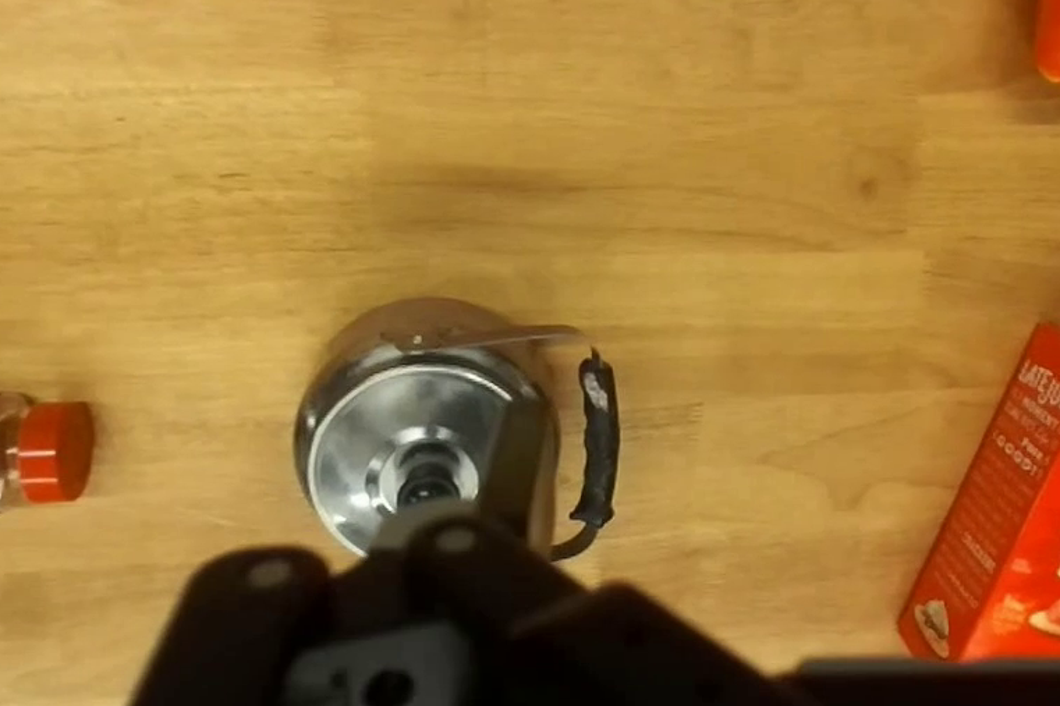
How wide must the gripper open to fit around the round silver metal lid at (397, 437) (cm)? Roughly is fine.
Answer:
around 6 centimetres
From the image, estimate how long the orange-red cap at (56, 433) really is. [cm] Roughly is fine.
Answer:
around 4 centimetres
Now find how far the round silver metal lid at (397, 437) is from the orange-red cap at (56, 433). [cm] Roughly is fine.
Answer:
around 15 centimetres
